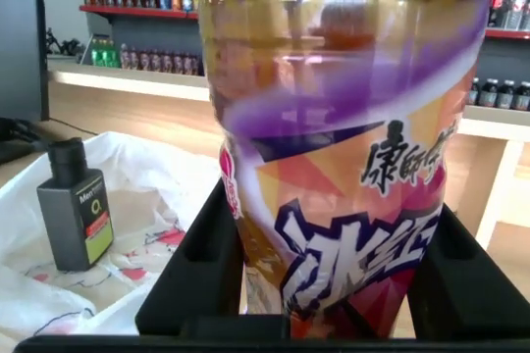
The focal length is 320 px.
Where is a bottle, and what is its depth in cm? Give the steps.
Pixel: (73, 192)
Opposite edges: (60, 142), (89, 268)
Size in pixels = sqrt((89 - 60)^2 + (268 - 142)^2) = 129 px
Physical size ≈ 13.8 cm
Depth = focal length * physical size / size in pixels = 320 * 13.8 / 129 = 34.2 cm
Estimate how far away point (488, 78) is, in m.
1.736
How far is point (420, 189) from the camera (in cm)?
7.0
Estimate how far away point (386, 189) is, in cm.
6.7
